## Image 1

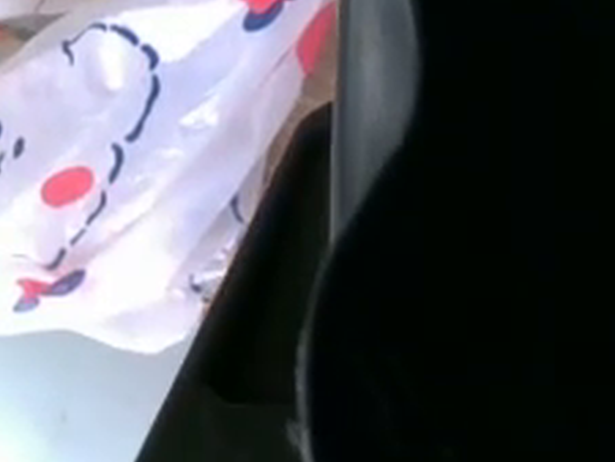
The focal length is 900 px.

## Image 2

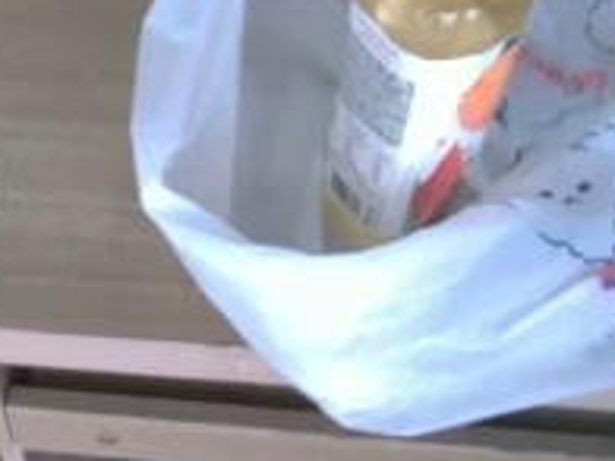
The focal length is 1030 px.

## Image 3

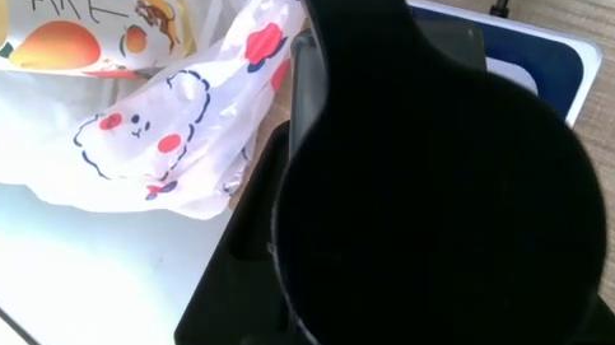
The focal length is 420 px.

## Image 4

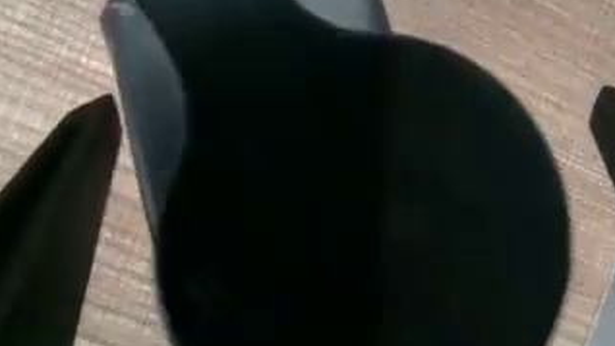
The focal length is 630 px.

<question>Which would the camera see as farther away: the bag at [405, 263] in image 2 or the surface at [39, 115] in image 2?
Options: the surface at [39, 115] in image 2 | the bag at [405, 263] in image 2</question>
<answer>the surface at [39, 115] in image 2</answer>
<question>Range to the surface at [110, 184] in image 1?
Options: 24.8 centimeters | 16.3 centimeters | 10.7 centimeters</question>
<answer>24.8 centimeters</answer>
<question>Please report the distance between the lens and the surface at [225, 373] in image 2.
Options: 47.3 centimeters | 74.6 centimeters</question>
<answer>47.3 centimeters</answer>
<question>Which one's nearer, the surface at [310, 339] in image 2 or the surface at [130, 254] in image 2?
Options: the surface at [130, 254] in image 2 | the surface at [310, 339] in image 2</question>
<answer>the surface at [310, 339] in image 2</answer>
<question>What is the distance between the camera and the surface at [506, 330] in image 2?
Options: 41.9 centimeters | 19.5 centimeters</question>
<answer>41.9 centimeters</answer>
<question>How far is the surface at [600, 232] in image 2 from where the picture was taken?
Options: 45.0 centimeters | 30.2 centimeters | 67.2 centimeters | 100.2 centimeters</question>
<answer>45.0 centimeters</answer>
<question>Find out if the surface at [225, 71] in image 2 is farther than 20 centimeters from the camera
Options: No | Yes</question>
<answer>Yes</answer>
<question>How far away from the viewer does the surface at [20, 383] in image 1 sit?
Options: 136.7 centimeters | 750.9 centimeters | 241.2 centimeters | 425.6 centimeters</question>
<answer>136.7 centimeters</answer>
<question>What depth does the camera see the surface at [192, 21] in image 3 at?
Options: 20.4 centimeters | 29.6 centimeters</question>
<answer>29.6 centimeters</answer>
